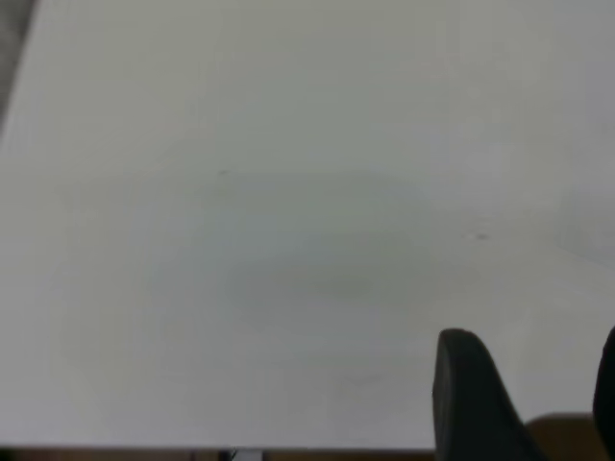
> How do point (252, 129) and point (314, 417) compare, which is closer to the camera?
point (314, 417)
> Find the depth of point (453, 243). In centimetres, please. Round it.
roughly 46 centimetres
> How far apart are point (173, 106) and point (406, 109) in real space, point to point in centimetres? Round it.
roughly 21 centimetres
